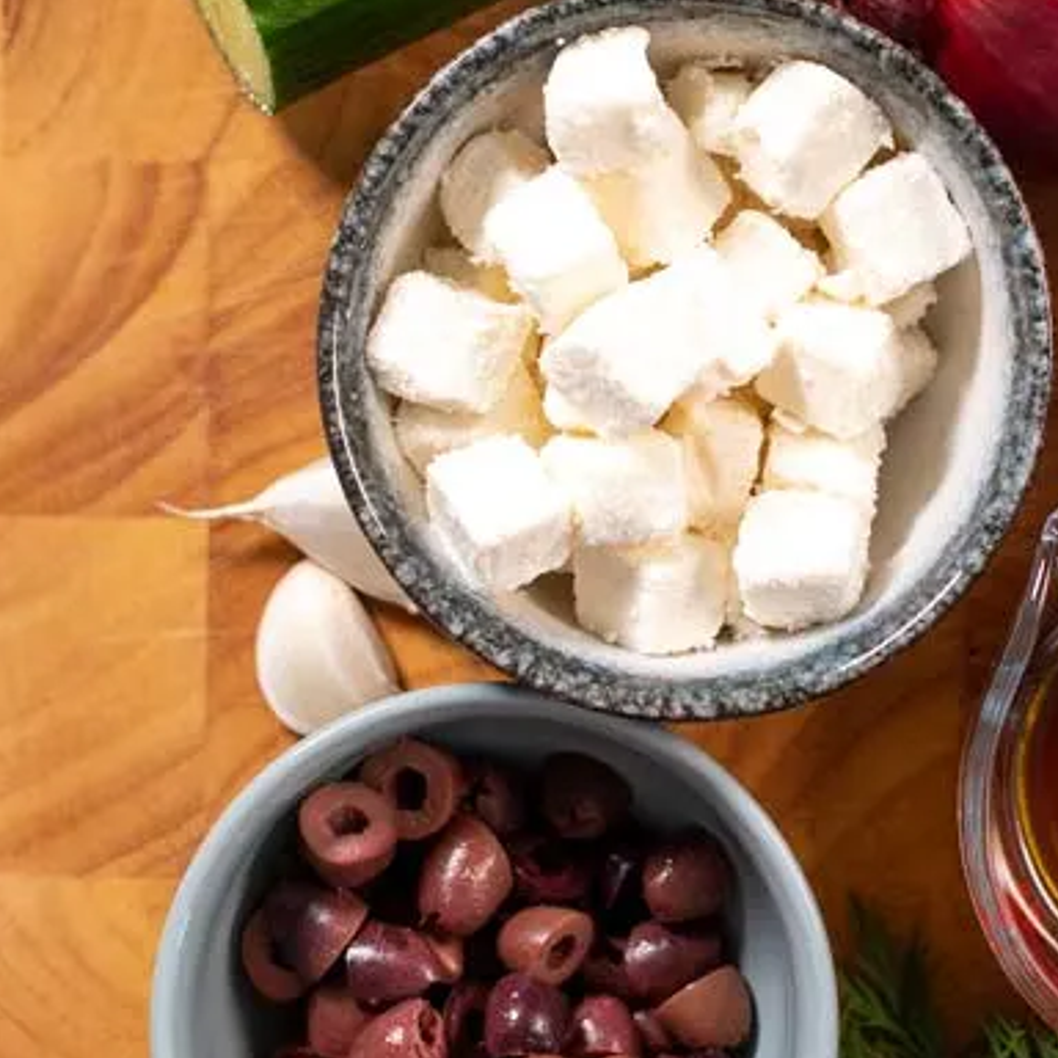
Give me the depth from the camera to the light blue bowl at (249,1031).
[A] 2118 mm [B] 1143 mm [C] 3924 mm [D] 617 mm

[D]

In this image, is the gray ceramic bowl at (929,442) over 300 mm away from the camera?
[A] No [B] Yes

[B]

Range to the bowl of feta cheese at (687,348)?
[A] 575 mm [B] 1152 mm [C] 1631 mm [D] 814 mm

[A]

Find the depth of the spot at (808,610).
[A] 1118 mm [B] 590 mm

[B]

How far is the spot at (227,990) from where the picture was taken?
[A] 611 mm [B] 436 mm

[A]

